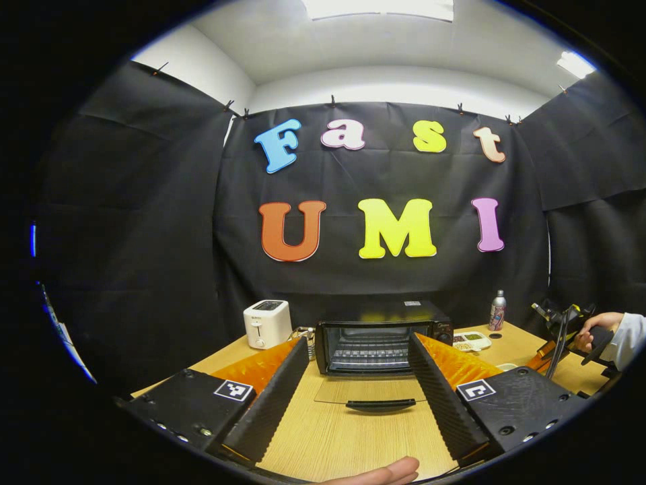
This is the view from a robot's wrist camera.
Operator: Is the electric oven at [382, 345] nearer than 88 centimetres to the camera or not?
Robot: yes
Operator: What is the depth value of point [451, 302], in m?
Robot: 0.759 metres or so.
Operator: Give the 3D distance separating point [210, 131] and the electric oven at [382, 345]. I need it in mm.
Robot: That's roughly 1267 millimetres.
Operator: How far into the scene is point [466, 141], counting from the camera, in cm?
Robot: Close to 82.1 centimetres.
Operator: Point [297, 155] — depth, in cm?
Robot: It's roughly 95.8 centimetres from the lens.
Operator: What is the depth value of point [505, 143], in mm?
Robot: About 727 millimetres.
